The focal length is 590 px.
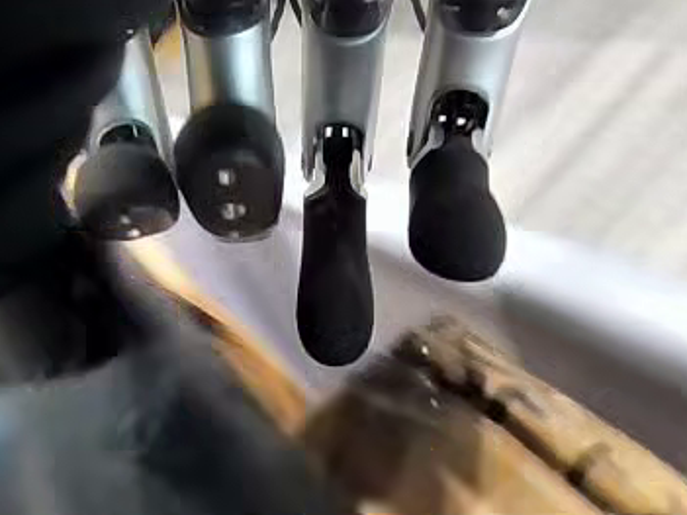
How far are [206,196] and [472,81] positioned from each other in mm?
58

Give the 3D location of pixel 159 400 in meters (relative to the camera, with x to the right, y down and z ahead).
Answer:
(-0.034, 0.026, 0.107)

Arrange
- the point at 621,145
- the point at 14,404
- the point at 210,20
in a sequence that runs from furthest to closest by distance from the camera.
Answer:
1. the point at 621,145
2. the point at 14,404
3. the point at 210,20

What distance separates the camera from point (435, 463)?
96 mm

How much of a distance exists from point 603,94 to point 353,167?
863mm

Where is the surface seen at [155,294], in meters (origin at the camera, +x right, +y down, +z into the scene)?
(-0.035, 0.007, 0.109)

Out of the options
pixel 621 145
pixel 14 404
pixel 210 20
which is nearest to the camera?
pixel 210 20

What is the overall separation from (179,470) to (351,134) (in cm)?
7.6

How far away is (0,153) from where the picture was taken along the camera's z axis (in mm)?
59

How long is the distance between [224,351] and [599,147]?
0.784 m

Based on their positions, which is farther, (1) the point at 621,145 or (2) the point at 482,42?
(1) the point at 621,145

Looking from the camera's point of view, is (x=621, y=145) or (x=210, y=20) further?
(x=621, y=145)

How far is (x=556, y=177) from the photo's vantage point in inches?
31.96

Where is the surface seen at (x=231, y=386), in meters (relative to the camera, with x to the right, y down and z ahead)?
(-0.020, 0.023, 0.105)

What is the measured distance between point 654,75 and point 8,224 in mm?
948

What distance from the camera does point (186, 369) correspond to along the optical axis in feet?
0.337

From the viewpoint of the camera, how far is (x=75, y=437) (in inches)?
4.38

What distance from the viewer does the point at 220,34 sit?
102 mm

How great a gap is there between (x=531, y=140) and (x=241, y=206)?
2.735 feet

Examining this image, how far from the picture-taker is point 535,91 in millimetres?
955

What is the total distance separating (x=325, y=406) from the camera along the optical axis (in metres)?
0.106

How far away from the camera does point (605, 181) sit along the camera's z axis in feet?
2.523

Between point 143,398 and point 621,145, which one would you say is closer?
point 143,398
